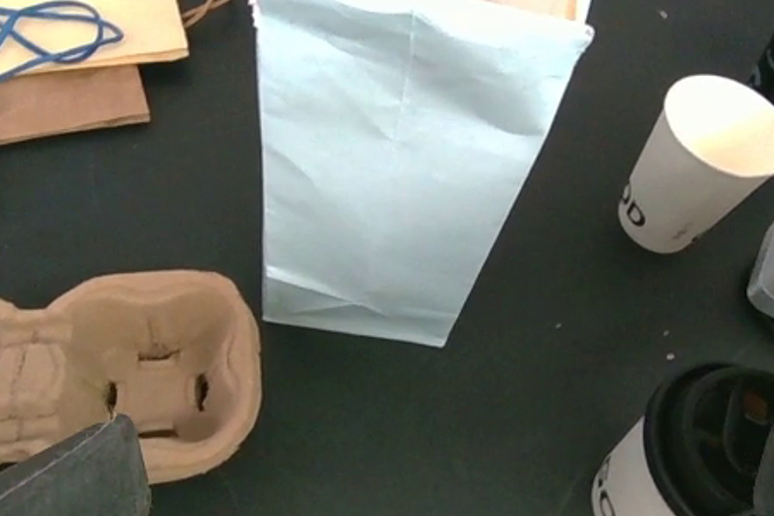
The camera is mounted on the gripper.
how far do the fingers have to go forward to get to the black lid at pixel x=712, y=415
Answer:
roughly 16.8 cm
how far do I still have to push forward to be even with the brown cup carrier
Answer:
roughly 17.3 cm
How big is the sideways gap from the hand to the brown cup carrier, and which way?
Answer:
left: 20.9 cm
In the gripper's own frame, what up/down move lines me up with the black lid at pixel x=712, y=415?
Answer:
down: 13.5 cm
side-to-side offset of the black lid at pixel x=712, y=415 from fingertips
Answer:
right: 11.6 cm
